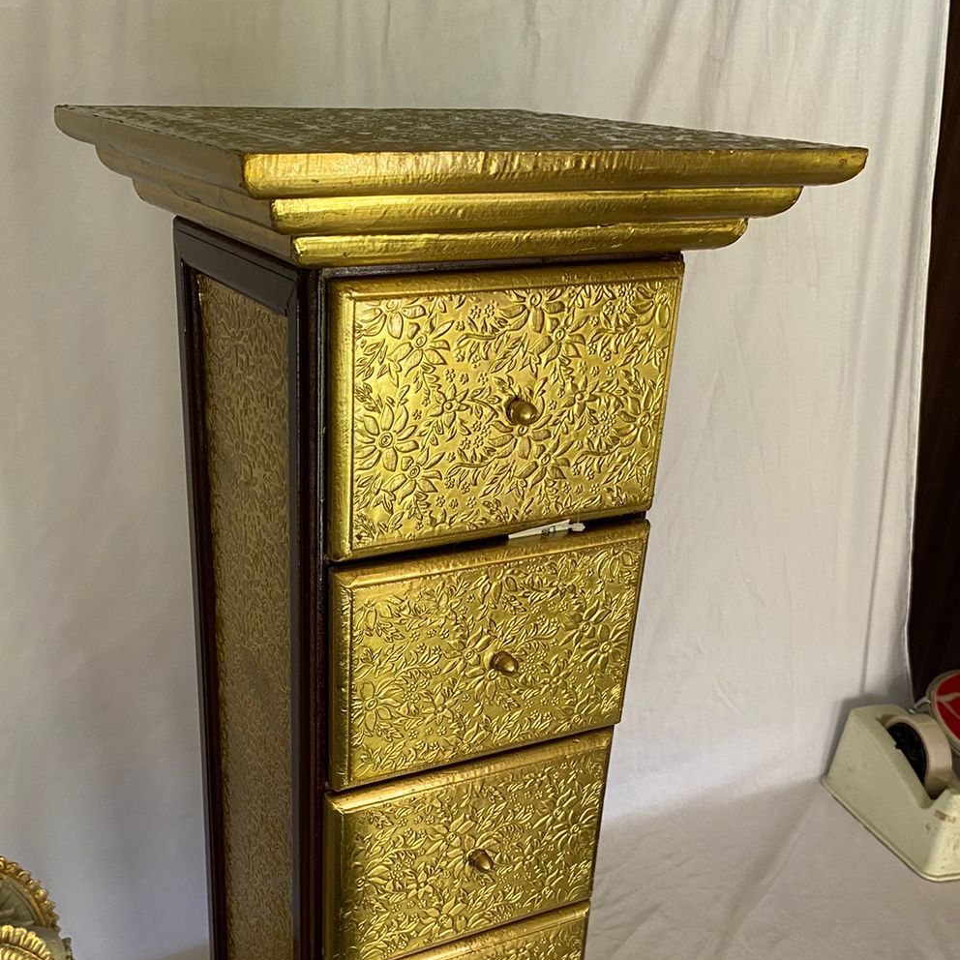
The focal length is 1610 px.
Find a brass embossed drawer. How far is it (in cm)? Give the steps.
Location: (495, 402)
Opposite edges: (330, 457), (671, 340)
Size in pixels = sqrt((671 - 330)**2 + (457 - 340)**2) = 361 px
Physical size ~ 24.2 cm
Depth = focal length * physical size / size in pixels = 1610 * 24.2 / 361 = 107.9 cm
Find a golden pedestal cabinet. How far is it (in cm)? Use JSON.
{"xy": [410, 665], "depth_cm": 113.3}
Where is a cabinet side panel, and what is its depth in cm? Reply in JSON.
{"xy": [253, 692], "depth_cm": 128.3}
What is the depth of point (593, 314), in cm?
108.9
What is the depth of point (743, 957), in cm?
193.3
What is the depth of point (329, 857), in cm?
118.5
